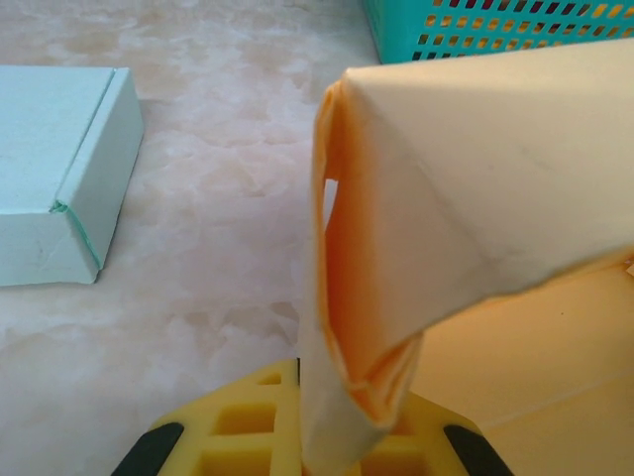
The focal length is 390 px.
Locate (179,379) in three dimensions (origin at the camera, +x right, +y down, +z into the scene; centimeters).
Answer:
(-5.0, 5.3, 14.8)

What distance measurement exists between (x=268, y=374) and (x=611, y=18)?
12.40 inches

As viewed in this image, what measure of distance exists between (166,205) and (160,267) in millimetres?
38

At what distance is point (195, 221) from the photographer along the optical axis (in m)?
0.195

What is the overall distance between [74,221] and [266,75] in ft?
0.604

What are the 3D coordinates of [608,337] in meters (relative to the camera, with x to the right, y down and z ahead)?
(0.121, 0.039, 0.156)

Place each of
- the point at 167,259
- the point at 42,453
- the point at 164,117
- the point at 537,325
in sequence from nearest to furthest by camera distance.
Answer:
the point at 42,453
the point at 537,325
the point at 167,259
the point at 164,117

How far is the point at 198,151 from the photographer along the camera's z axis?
22.7cm

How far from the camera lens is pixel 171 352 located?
0.154 m

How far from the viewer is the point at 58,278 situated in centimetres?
16.4

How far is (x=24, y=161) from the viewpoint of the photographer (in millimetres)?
153

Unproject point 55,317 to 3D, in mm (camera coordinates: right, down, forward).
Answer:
(-105, 32, 159)

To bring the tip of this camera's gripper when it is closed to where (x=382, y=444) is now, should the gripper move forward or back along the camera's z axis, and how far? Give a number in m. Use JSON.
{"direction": "back", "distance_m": 0.036}

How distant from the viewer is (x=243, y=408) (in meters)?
0.070

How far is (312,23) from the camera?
33.7 centimetres

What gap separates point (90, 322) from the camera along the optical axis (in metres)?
0.159

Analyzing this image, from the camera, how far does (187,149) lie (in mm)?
227

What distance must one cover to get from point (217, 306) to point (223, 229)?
1.69 inches

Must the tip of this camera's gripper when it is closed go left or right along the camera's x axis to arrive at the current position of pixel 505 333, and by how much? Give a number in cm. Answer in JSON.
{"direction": "right", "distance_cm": 7.5}

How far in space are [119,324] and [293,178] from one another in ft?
0.375

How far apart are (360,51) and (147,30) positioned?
0.172m

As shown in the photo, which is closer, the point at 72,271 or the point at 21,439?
the point at 21,439

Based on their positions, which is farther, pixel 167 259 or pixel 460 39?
pixel 460 39

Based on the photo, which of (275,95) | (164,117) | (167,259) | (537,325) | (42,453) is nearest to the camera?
(42,453)

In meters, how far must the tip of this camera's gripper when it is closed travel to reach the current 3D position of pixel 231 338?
0.074

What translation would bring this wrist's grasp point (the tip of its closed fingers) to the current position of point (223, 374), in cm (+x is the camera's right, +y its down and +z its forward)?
(-3.4, 1.7, 5.7)
